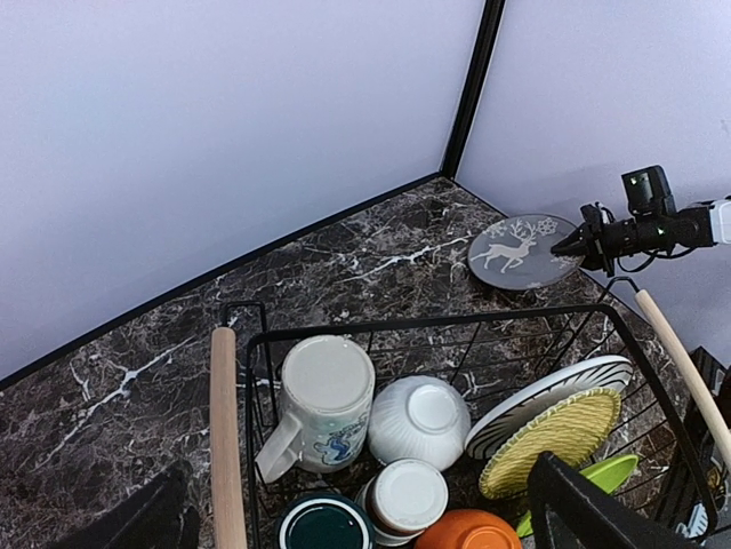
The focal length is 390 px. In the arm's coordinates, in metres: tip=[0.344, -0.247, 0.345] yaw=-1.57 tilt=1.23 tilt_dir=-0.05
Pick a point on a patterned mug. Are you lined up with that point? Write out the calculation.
Patterned mug: at (328, 374)
Going straight down, the gripper lands: below the picture
Error right in the picture ≈ -0.004 m
Error up in the picture ≈ 0.135 m
Picture right, in the arm's axes = (cos(yaw), sin(yaw)) = (cos(-1.57), sin(-1.57)) = (0.001, -1.000)
Picture up, in the arm's axes = (-sin(yaw), cos(yaw)) = (1.000, 0.001)
Move = error right × picture right + error up × picture up = -0.004 × (0.001, -1.000) + 0.135 × (1.000, 0.001) = (0.135, 0.004) m
Target = tip + move = (0.344, -0.247) + (0.135, 0.004) = (0.479, -0.243) m
Distance to move = √(0.135² + 0.004²) = 0.135 m
Lined up (within 0.02 m)? 0.135 ≥ 0.02, so no
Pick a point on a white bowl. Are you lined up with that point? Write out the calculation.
White bowl: at (419, 416)
Going straight down, the gripper lands: below the picture
Error right in the picture ≈ 0.089 m
Error up in the picture ≈ 0.138 m
Picture right, in the arm's axes = (cos(yaw), sin(yaw)) = (cos(-1.57), sin(-1.57)) = (0.001, -1.000)
Picture up, in the arm's axes = (-sin(yaw), cos(yaw)) = (1.000, 0.001)
Move = error right × picture right + error up × picture up = 0.089 × (0.001, -1.000) + 0.138 × (1.000, 0.001) = (0.138, -0.089) m
Target = tip + move = (0.344, -0.247) + (0.138, -0.089) = (0.482, -0.336) m
Distance to move = √(0.138² + (-0.089)²) = 0.164 m
Lined up (within 0.02 m)? 0.164 ≥ 0.02, so no
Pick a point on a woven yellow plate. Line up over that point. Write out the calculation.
Woven yellow plate: at (572, 429)
Going straight down, the gripper lands: below the picture
Error right in the picture ≈ 0.263 m
Error up in the picture ≈ 0.114 m
Picture right, in the arm's axes = (cos(yaw), sin(yaw)) = (cos(-1.57), sin(-1.57)) = (0.001, -1.000)
Picture up, in the arm's axes = (-sin(yaw), cos(yaw)) = (1.000, 0.001)
Move = error right × picture right + error up × picture up = 0.263 × (0.001, -1.000) + 0.114 × (1.000, 0.001) = (0.114, -0.263) m
Target = tip + move = (0.344, -0.247) + (0.114, -0.263) = (0.458, -0.510) m
Distance to move = √(0.114² + (-0.263)²) = 0.287 m
Already lined up (within 0.02 m)? 0.287 ≥ 0.02, so no
